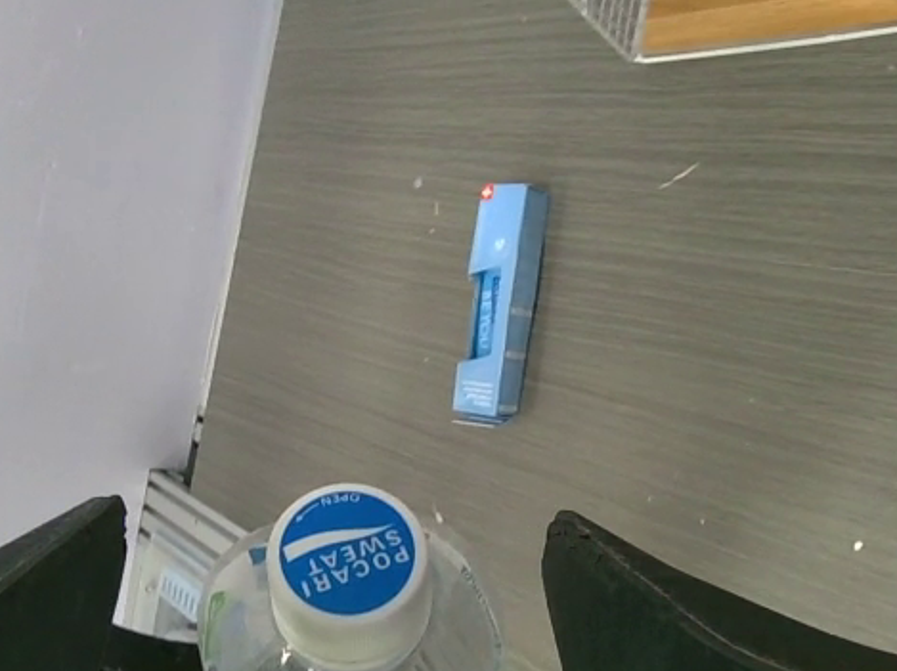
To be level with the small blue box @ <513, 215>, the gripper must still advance 14.1 inches.
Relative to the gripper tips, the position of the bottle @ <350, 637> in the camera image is lower.
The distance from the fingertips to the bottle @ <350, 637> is 0.9 inches.
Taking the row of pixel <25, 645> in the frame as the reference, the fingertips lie above it.
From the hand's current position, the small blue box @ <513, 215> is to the right.
